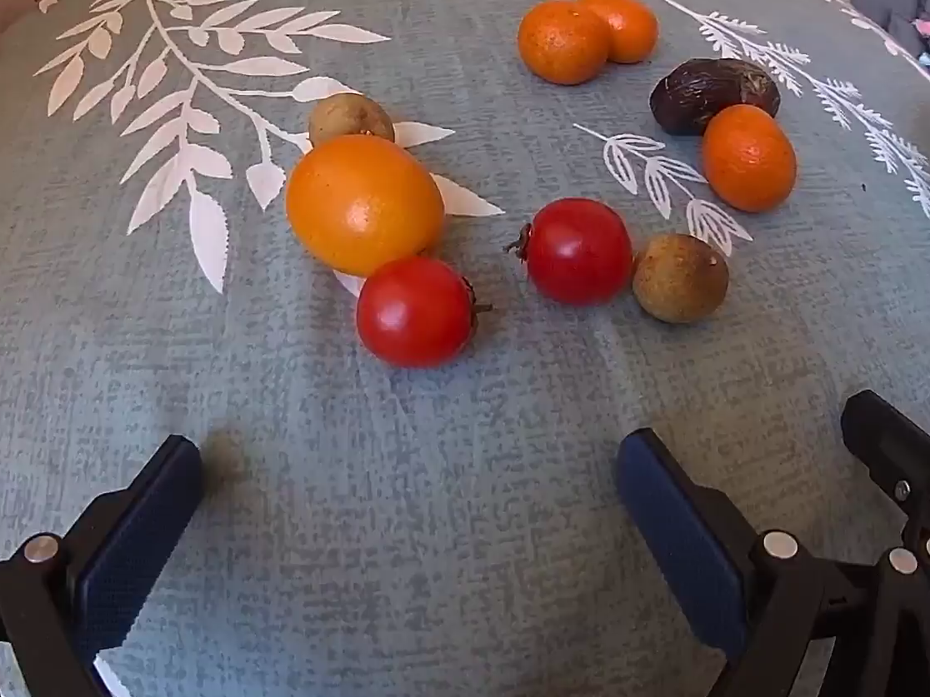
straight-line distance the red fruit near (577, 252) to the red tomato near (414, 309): 4 centimeters
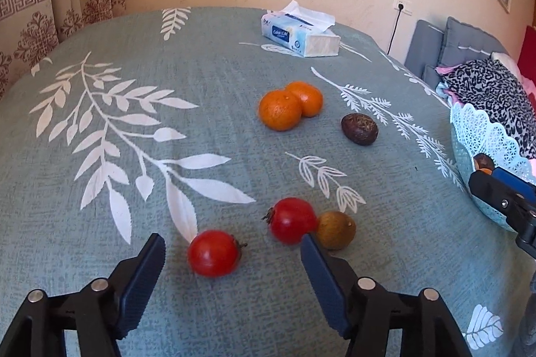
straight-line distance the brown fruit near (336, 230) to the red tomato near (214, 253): 7 centimeters
